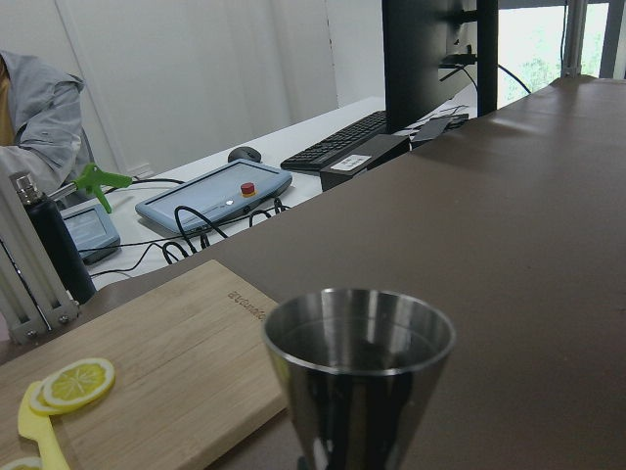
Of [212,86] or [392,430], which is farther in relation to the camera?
[212,86]

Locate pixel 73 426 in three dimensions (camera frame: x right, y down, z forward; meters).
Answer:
(-0.191, 0.151, 0.362)

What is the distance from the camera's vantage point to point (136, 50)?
89.53 inches

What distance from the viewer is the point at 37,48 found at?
6.624 ft

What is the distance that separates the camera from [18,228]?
1.481 feet

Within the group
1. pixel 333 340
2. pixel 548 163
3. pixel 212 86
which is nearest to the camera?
pixel 333 340

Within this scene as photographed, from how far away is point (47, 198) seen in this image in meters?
0.665

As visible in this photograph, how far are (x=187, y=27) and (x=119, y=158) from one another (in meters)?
0.772

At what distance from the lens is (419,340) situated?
4.68 inches

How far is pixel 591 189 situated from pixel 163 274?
0.571 meters

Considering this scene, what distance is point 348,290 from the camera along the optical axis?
0.129 meters

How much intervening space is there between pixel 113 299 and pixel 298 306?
47.6 centimetres

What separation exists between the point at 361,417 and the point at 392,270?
0.422 m

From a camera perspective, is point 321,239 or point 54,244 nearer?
point 321,239

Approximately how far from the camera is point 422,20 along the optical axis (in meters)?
0.810

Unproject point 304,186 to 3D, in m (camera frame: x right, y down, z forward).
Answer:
(-0.020, -0.114, 1.016)

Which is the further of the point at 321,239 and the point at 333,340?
the point at 321,239

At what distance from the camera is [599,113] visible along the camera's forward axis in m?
0.855

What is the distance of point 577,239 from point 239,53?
7.969 feet

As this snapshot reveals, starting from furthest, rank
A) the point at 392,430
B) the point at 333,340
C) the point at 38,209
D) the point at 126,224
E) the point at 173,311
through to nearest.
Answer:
the point at 126,224 > the point at 38,209 > the point at 173,311 > the point at 333,340 > the point at 392,430

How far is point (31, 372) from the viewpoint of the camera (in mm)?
427

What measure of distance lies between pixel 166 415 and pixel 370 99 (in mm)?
1454

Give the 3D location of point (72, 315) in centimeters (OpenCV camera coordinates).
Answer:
(-27.0, 8.8, 51.0)
